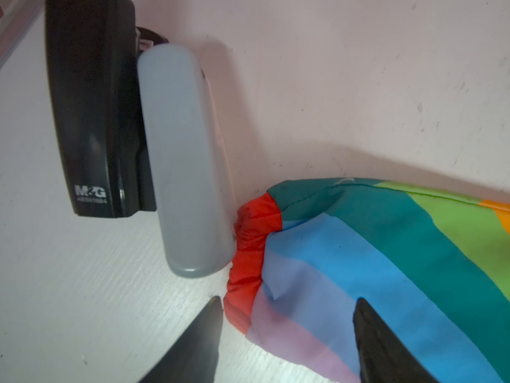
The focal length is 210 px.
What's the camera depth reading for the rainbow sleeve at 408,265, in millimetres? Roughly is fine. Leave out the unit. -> 137
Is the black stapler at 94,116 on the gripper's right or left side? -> left
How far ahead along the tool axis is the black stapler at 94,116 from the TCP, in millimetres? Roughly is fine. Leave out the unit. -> 35
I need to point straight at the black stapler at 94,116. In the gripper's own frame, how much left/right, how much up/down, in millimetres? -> left: 83 and up: 72
